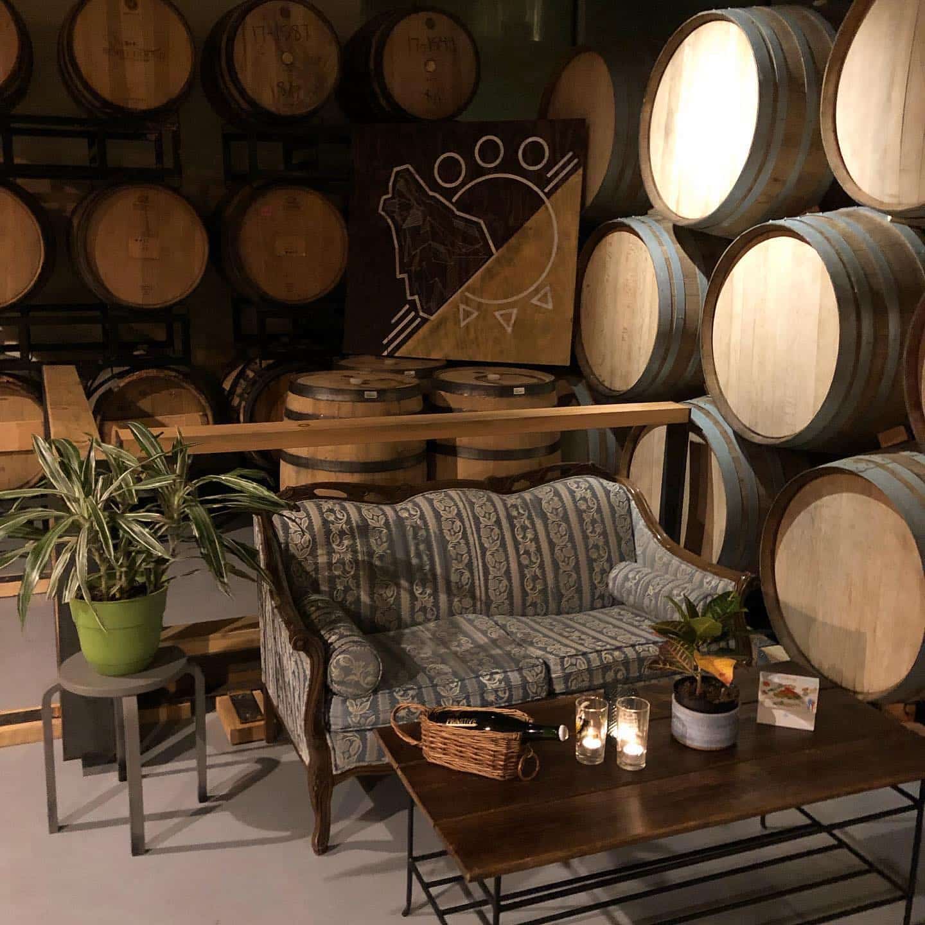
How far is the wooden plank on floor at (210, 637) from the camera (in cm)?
316.4
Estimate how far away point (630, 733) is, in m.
2.096
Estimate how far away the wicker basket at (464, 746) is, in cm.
204.3
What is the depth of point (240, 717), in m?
3.021
